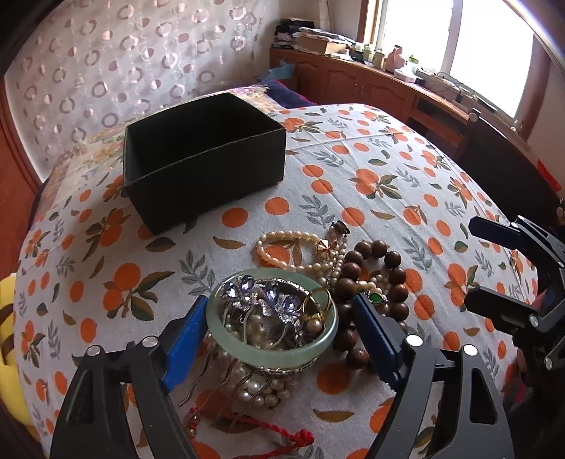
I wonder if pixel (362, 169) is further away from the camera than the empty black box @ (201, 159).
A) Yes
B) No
A) Yes

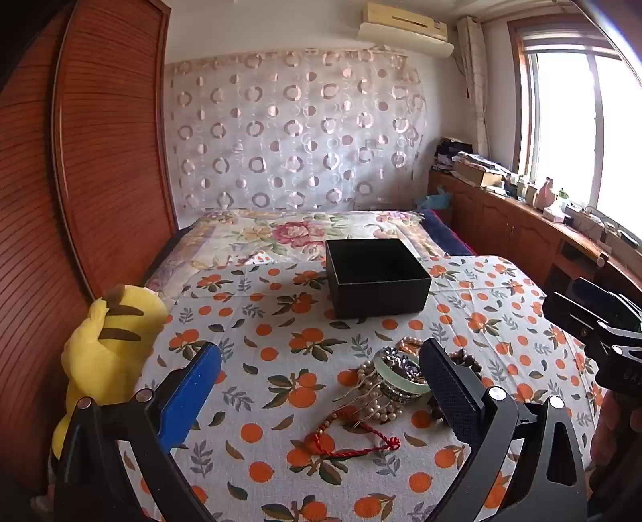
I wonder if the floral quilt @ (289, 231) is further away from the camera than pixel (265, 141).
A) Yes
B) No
B) No

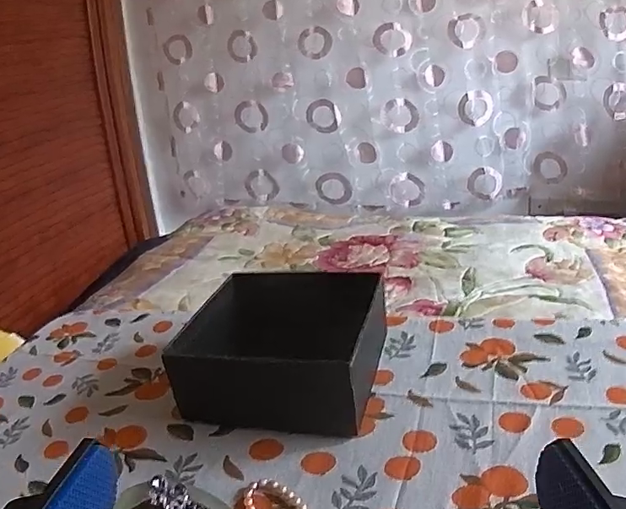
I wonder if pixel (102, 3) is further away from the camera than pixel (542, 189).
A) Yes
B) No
B) No

